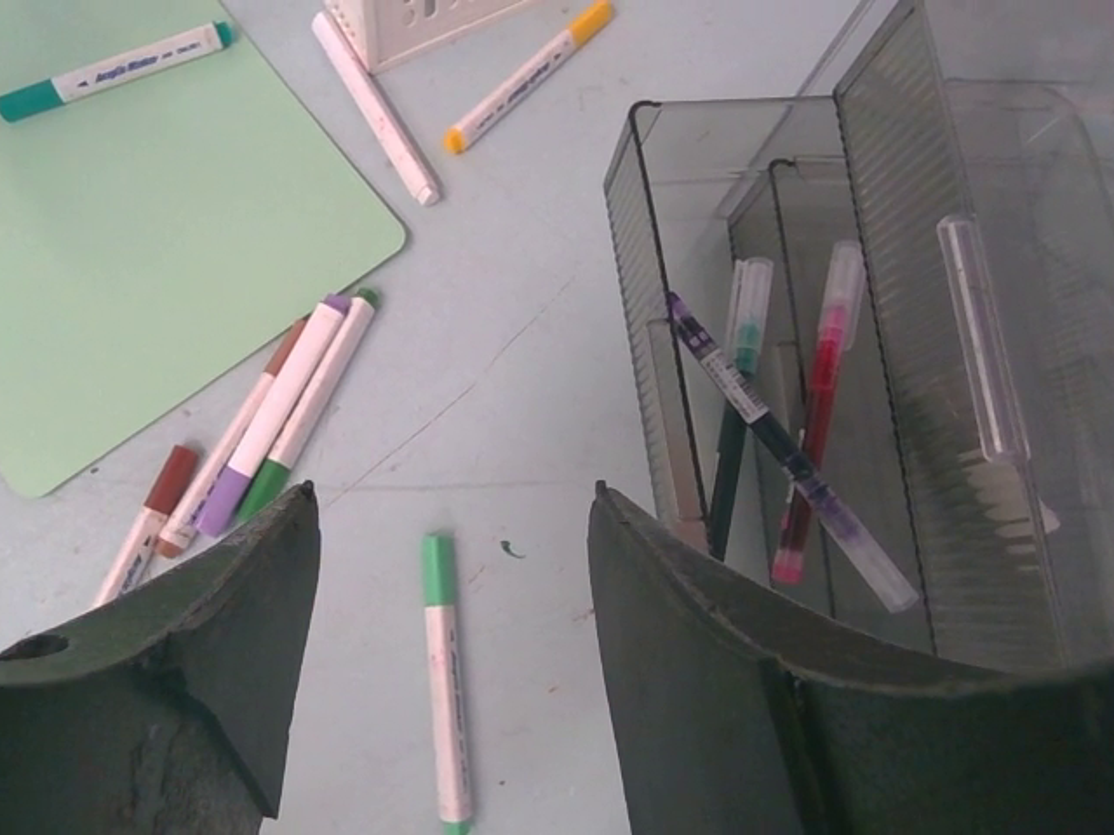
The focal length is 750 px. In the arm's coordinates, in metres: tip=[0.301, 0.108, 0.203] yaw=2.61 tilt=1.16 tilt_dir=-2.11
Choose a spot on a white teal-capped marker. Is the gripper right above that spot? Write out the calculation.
White teal-capped marker: at (206, 39)
Where the gripper would land: (440, 569)
Error right in the image ≈ -0.124 m
Error up in the image ≈ 0.268 m
Image right, in the arm's axes = (cos(yaw), sin(yaw)) = (cos(2.61), sin(2.61)) = (-0.862, 0.507)
Image up, in the arm's axes = (-sin(yaw), cos(yaw)) = (-0.507, -0.862)
Move = error right × image right + error up × image up = -0.124 × (-0.862, 0.507) + 0.268 × (-0.507, -0.862) = (-0.029, -0.294) m
New position = tip + move = (0.301, 0.108) + (-0.029, -0.294) = (0.272, -0.186) m
Distance to move = √((-0.029)² + (-0.294)²) = 0.295 m
Lined up (within 0.02 m)? 0.295 ≥ 0.02, so no
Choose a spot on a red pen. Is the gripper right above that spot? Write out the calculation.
Red pen: at (846, 268)
Where the gripper would land: (440, 569)
Error right in the image ≈ 0.163 m
Error up in the image ≈ 0.116 m
Image right, in the arm's axes = (cos(yaw), sin(yaw)) = (cos(2.61), sin(2.61)) = (-0.862, 0.507)
Image up, in the arm's axes = (-sin(yaw), cos(yaw)) = (-0.507, -0.862)
Move = error right × image right + error up × image up = 0.163 × (-0.862, 0.507) + 0.116 × (-0.507, -0.862) = (-0.199, -0.017) m
New position = tip + move = (0.301, 0.108) + (-0.199, -0.017) = (0.102, 0.091) m
Distance to move = √((-0.199)² + (-0.017)²) = 0.200 m
Lined up (within 0.02 m)? 0.200 ≥ 0.02, so no
